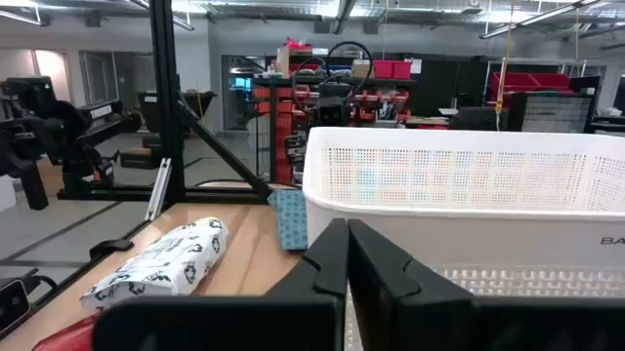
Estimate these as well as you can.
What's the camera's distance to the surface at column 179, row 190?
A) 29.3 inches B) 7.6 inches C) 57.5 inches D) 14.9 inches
A
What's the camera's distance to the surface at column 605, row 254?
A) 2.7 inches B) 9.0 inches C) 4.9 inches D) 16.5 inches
C
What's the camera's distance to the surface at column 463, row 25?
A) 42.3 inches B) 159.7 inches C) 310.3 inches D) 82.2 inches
B
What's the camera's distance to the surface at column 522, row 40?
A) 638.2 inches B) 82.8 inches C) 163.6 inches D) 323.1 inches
C
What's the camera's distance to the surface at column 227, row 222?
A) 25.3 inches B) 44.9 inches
A
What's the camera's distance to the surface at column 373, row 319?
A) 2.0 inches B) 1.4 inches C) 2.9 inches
C
